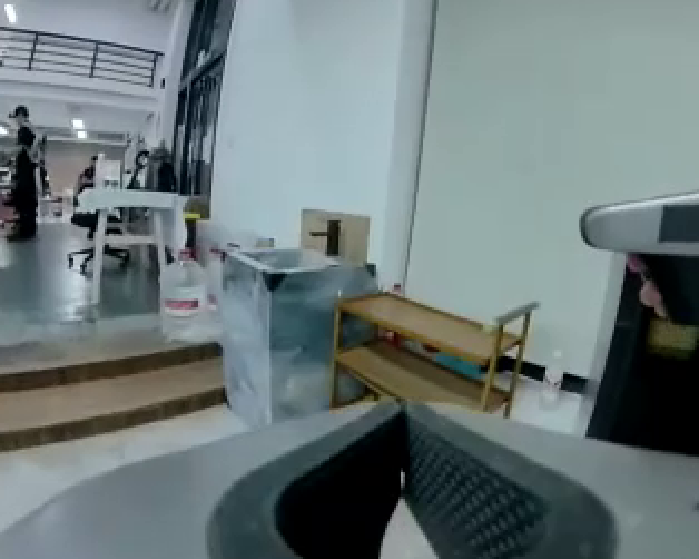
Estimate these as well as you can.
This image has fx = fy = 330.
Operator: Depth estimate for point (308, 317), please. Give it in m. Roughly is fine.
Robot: It's 1.3 metres away.
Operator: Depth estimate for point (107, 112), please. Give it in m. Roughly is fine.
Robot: It's 4.9 metres away.
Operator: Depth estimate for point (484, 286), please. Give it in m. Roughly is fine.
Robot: It's 1.4 metres away.
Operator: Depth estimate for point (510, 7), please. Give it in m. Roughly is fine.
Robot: It's 1.1 metres away.
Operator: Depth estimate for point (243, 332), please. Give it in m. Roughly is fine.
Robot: It's 1.4 metres away.
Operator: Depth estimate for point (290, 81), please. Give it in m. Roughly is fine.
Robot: It's 2.1 metres away.
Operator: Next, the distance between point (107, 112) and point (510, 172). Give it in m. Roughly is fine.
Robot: roughly 6.6 metres
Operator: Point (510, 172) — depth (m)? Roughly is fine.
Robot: The depth is 1.2 metres.
